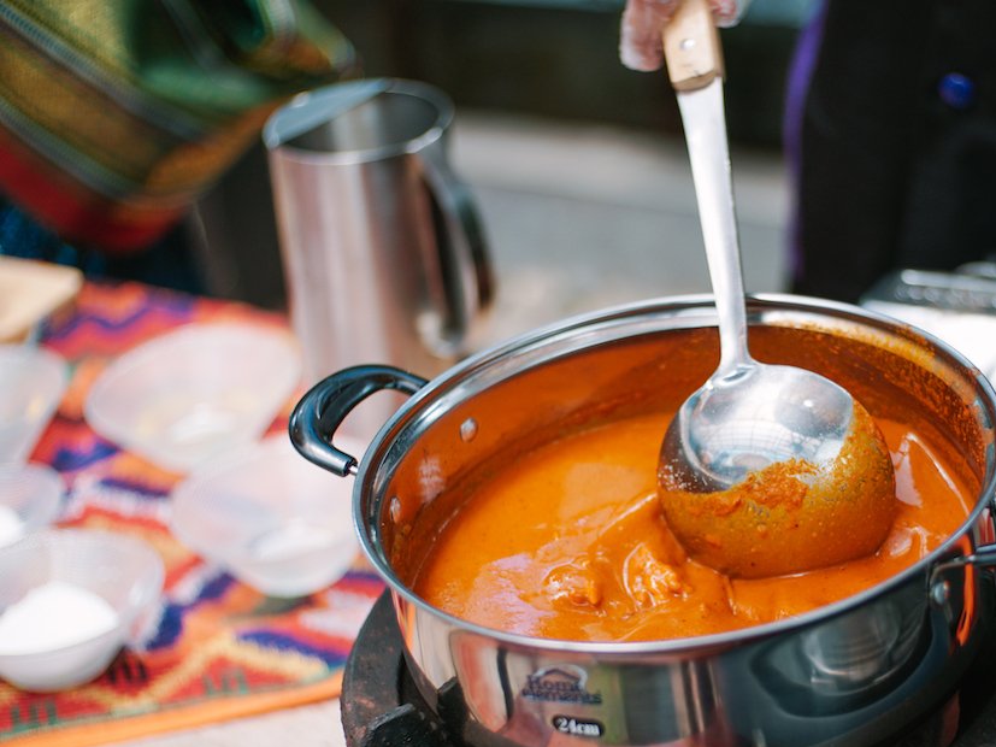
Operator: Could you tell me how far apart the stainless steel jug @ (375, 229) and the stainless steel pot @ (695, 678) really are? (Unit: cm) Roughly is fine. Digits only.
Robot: 49
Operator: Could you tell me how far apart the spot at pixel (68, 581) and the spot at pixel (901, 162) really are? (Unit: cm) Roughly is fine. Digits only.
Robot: 54
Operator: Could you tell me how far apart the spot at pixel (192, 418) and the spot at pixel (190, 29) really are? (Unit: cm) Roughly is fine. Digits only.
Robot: 32
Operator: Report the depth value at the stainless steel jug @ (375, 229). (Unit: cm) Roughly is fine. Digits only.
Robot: 102
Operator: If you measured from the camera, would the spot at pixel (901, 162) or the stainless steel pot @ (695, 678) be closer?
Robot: stainless steel pot @ (695, 678)
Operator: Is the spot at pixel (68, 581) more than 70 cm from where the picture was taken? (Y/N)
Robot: Y
